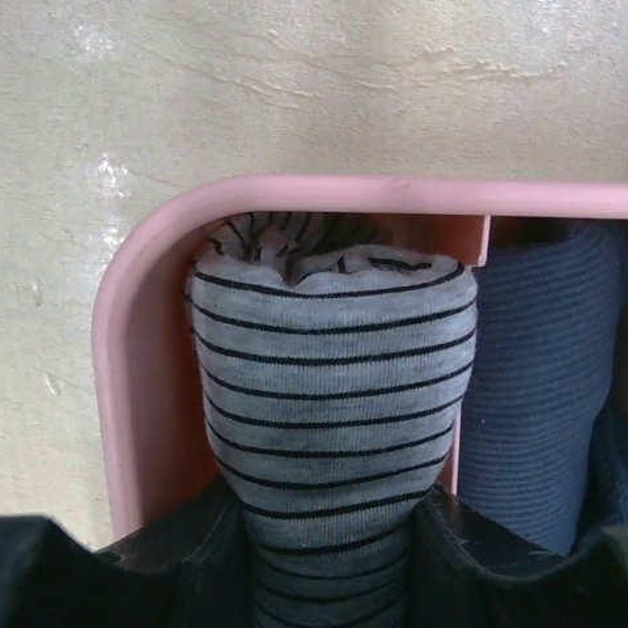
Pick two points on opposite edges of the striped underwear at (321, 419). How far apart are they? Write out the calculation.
Actual span: about 4.4 cm
Edge pixels: (206, 419), (455, 419)
Span in pixels = 455 - 206 = 249 px
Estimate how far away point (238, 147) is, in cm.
16.4
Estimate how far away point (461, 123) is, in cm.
16.5
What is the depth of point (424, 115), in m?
0.164
